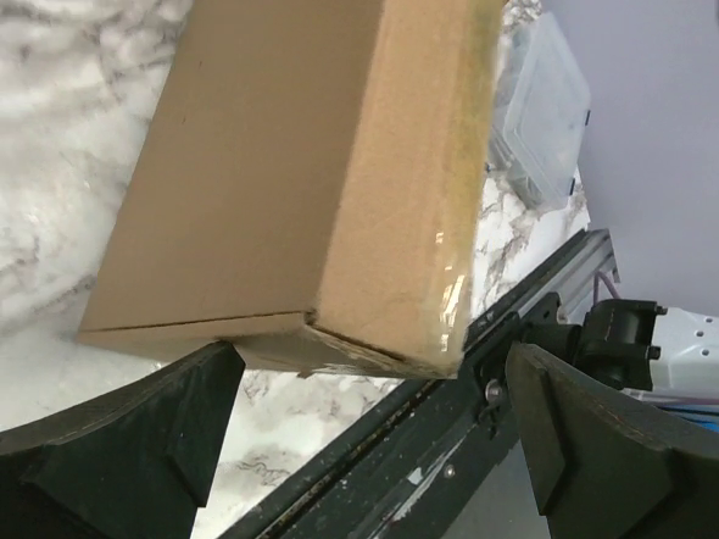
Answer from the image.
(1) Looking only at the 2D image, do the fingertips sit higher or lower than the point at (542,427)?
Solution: The fingertips are higher in the 2D image.
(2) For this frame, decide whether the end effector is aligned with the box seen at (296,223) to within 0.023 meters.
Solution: Nope.
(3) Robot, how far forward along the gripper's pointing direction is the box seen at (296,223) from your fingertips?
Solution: Estimated 0.019 meters.
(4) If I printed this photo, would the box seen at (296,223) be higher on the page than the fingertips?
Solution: Yep.
